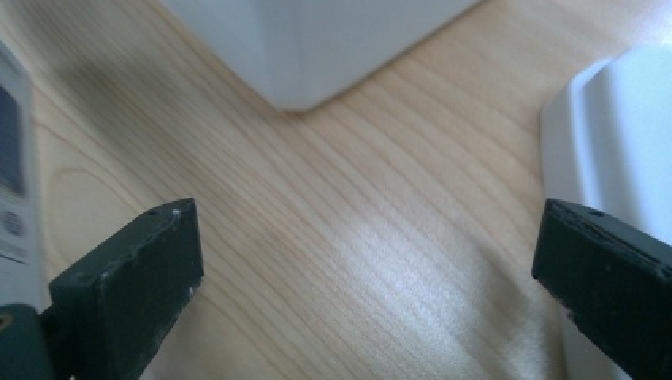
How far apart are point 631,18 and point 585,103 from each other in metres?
0.089

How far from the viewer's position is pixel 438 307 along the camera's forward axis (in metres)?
0.101

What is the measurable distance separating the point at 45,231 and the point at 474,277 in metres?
0.138

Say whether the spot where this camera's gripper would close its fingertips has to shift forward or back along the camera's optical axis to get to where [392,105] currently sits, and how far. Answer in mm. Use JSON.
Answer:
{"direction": "forward", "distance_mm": 22}

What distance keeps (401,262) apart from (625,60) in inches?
3.76

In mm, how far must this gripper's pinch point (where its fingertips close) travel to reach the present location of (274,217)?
29

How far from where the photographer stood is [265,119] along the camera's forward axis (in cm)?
13.1

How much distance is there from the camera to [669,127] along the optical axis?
3.85 inches

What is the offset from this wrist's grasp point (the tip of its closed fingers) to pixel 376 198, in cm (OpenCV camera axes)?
(0.5, -0.6, 0.5)

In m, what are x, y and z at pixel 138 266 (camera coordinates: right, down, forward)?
(-0.036, 0.014, 0.063)

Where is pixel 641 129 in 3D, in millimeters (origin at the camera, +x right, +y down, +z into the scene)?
(87, -18, 97)

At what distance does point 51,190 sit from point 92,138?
0.075 feet

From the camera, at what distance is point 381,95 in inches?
5.39

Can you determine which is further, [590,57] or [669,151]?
[590,57]

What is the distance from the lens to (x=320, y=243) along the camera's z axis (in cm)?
11.0

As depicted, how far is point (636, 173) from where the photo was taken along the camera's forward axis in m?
0.092

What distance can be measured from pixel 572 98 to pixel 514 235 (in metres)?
0.051

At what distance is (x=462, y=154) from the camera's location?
125mm

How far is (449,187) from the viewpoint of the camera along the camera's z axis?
0.119 m

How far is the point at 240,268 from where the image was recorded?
106mm

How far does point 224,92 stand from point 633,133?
5.39 inches

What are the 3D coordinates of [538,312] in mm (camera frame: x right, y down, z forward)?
(60, 36, 101)

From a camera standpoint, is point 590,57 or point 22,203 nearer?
point 22,203

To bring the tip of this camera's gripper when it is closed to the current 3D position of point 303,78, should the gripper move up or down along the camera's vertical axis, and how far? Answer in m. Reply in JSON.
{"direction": "up", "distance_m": 0.045}

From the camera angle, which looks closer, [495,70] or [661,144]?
[661,144]
